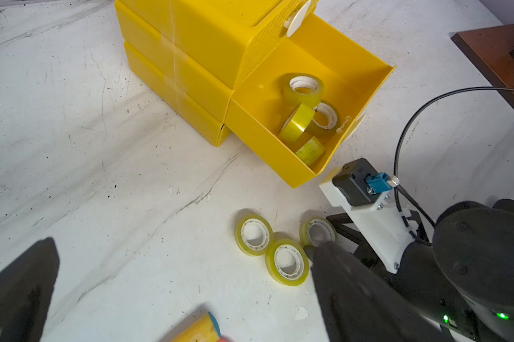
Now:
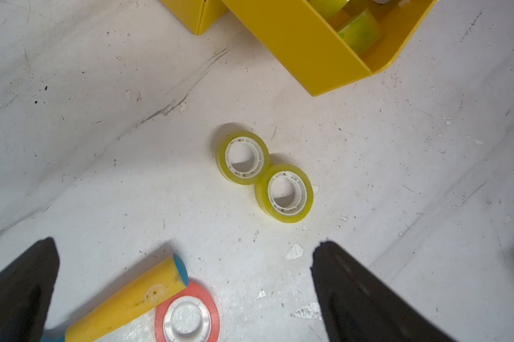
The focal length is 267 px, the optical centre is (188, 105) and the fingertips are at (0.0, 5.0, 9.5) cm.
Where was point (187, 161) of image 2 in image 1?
[214, 238]
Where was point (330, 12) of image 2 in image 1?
[294, 138]
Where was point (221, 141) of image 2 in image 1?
[238, 222]
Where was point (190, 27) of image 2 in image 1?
[211, 141]
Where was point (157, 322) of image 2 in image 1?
out of view
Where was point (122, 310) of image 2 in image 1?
out of view
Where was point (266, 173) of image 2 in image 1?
[272, 246]
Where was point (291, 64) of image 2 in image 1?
[276, 169]
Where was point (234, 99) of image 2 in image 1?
[244, 191]
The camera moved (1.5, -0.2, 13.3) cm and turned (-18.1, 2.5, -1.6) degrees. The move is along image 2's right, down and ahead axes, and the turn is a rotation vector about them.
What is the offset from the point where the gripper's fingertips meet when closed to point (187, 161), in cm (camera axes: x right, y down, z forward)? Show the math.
Same point in image 1: (214, 238)
Lens distortion: small, but non-square pixels can throw off triangulation
Estimated depth ≈ 25.6 cm
Right of the camera ≈ -0.1 cm
Down from the camera ≈ 5.0 cm
From the fingertips = (right, down, depth) - fingertips = (-0.1, 5.0, 25.6) - (0.0, 5.0, 9.5) = (-0.1, 0.0, 16.1) cm
Would closing now pinch that exact spot? no
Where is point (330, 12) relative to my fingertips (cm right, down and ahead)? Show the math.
Same point in image 1: (294, 138)
Lens distortion: small
Corrected for the turn = (294, 138) rotated by (18.1, -2.5, 1.6) degrees = (282, 56)
Disparity in x = 282 - 330 = -48 px
Pixels from centre = 282 - 188 = 94 px
Depth = (focal length · move right - pixels from centre · move ahead) / disparity = (267 · 1.5 - 94 · 13.3) / (-48) = (400.5 - 1250.2) / (-48) = -849.7 / (-48) = 17.7 cm
Right of the camera ≈ 9.5 cm
Down from the camera ≈ -5.8 cm
From the fingertips = (right, down, depth) - fingertips = (9.5, -5.8, 17.7) - (0.0, 5.0, 9.5) = (9.5, -10.8, 8.2) cm
Would closing now pinch that exact spot? no
